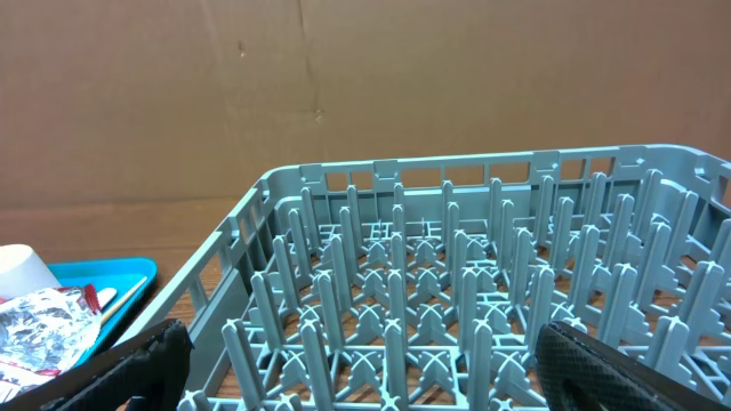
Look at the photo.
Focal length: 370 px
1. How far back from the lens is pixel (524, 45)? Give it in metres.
0.517
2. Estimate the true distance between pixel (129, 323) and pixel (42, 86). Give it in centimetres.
48.3
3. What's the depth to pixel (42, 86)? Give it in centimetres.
61.0
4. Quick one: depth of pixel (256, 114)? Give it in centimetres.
59.7
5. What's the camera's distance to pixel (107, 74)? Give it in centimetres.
59.0
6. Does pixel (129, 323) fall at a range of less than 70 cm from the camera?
Yep.
